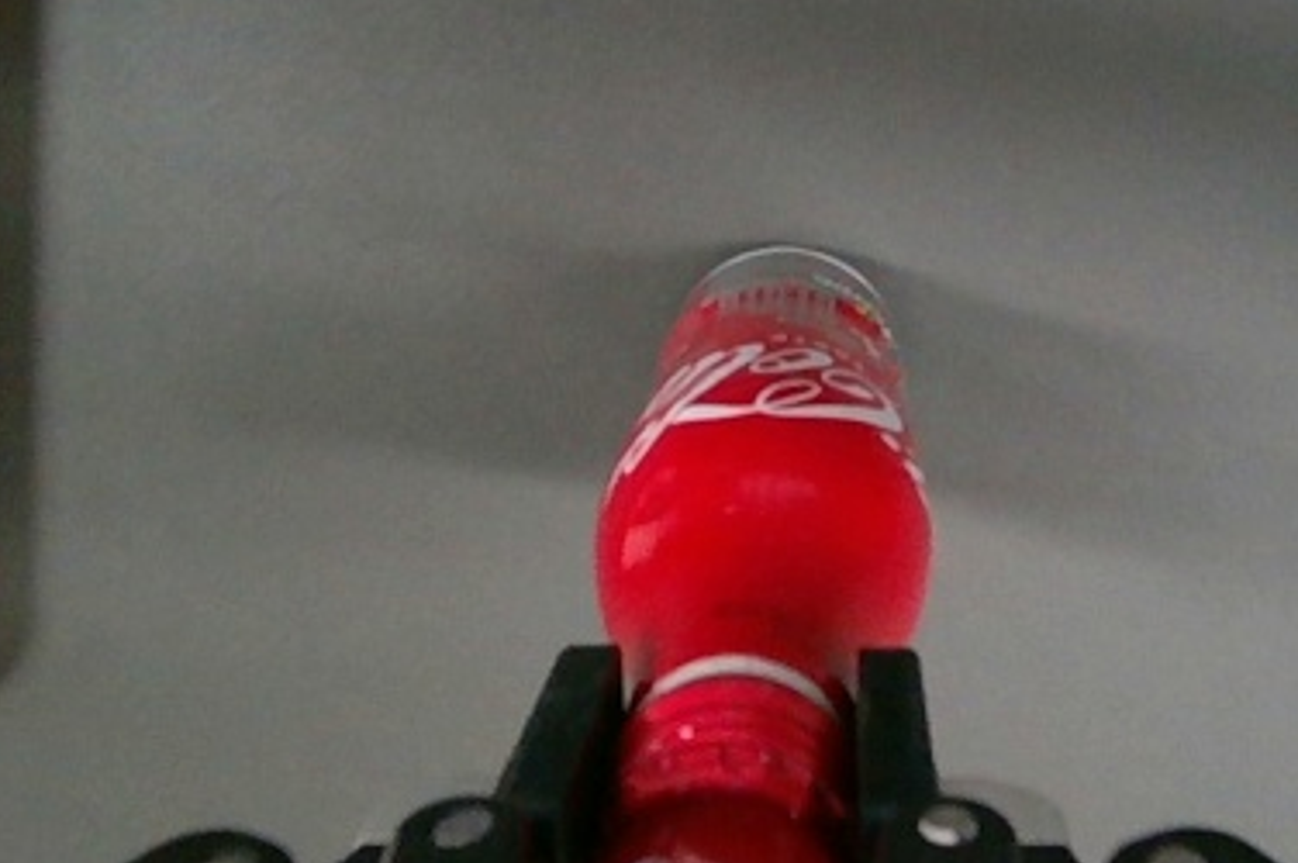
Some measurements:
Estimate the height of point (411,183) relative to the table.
Around 0.0 inches
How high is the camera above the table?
Around 11.8 inches
